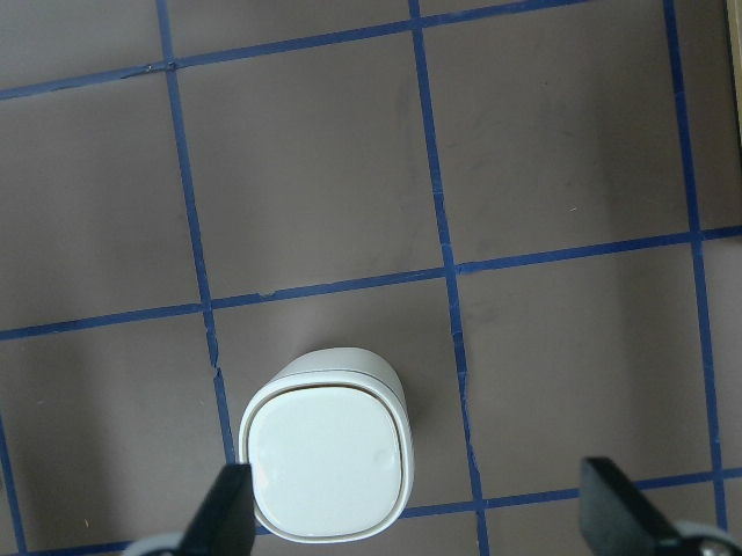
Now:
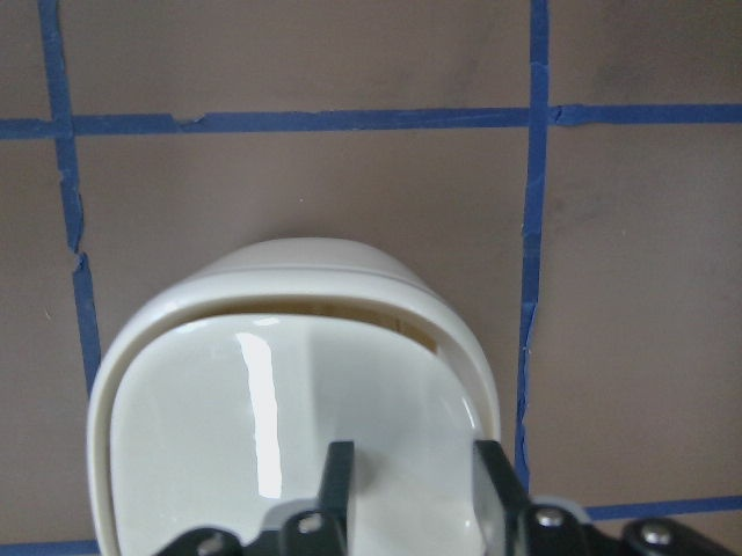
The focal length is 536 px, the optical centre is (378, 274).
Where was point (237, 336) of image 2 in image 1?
[297, 404]
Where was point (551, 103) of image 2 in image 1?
[455, 263]
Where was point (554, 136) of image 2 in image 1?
[460, 279]
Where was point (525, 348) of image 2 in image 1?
[464, 398]
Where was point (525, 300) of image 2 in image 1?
[459, 370]
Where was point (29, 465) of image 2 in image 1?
[194, 487]
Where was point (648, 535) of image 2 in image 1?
on the gripper
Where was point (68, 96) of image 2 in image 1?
[208, 290]
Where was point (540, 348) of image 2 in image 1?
[473, 398]
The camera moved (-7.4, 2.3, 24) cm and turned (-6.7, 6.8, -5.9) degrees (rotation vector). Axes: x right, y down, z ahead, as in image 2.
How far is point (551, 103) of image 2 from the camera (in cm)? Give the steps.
Same point in image 1: (455, 263)
Lens distortion: small
Corrected for the turn = (455, 263) rotated by (6.7, -6.8, 5.9) degrees = (395, 205)
Shift in x = 395 - 551 = -156 px
Pixels from centre = 395 - 378 = 17 px
Depth = (focal length * move right - pixels from centre * move ahead) / shift = (536 * (-7.4) - 17 * 24) / (-156) = (-3966.4 - 408) / (-156) = -4374.4 / (-156) = 28.0 cm
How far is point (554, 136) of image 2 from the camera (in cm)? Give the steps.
Same point in image 1: (460, 279)
Lens distortion: small
Corrected for the turn = (460, 279) rotated by (6.7, -6.8, 5.9) degrees = (398, 222)
Shift in x = 398 - 554 = -156 px
Pixels from centre = 398 - 378 = 20 px
Depth = (focal length * move right - pixels from centre * move ahead) / shift = (536 * (-7.4) - 20 * 24) / (-156) = (-3966.4 - 480) / (-156) = -4446.4 / (-156) = 28.5 cm
